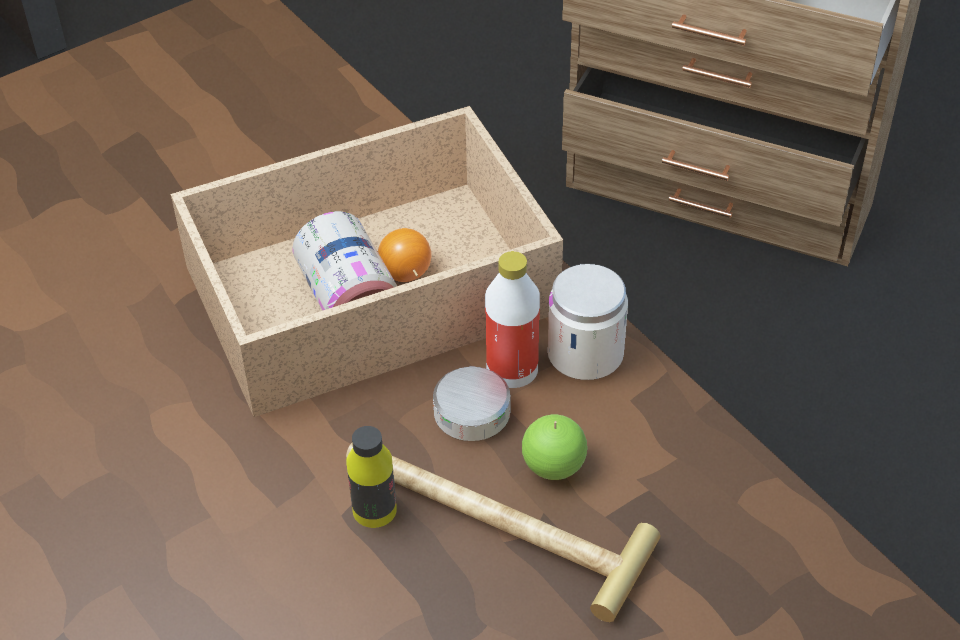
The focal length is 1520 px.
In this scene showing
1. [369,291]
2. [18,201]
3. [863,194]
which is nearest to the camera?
[369,291]

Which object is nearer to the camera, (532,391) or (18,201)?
(532,391)

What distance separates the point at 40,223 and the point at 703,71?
1.296 m

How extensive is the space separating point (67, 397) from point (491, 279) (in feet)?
1.630

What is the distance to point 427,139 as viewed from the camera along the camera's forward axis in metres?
1.866

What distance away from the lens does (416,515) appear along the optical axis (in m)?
1.602

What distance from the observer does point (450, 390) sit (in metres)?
1.672

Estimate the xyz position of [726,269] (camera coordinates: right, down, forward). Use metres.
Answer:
(0.480, -0.098, 2.965)

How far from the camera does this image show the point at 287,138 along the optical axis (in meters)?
2.020

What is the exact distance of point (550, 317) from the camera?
169.0 centimetres

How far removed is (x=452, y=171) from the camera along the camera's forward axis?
1.921 meters

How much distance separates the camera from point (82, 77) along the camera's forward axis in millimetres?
2114

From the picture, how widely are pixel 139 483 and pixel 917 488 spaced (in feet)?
4.851

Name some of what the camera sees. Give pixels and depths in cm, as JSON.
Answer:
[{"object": "bottle", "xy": [513, 322], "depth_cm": 164.0}, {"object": "can", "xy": [471, 403], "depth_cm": 165.9}]

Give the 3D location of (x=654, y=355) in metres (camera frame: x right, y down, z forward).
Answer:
(0.201, 0.041, 1.750)

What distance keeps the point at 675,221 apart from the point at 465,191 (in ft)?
3.913

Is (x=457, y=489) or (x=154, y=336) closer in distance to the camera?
(x=457, y=489)

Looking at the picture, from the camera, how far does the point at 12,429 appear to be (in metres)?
1.688
